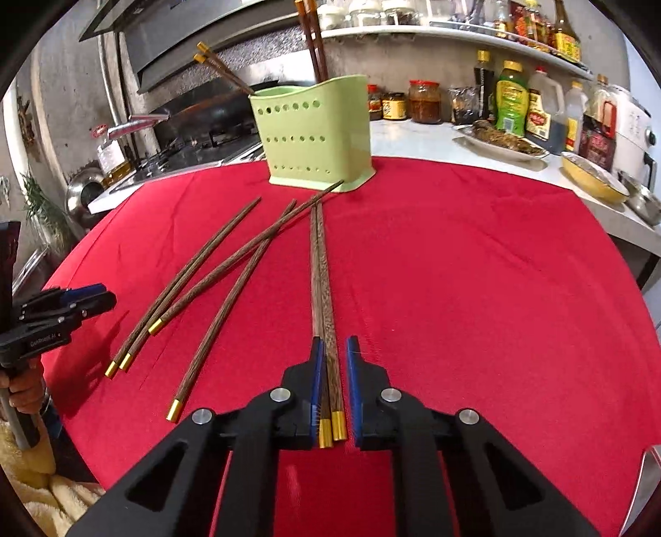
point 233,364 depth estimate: 14.8 cm
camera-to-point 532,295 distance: 15.2 cm
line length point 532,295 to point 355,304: 14.0 cm
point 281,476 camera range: 9.8 cm
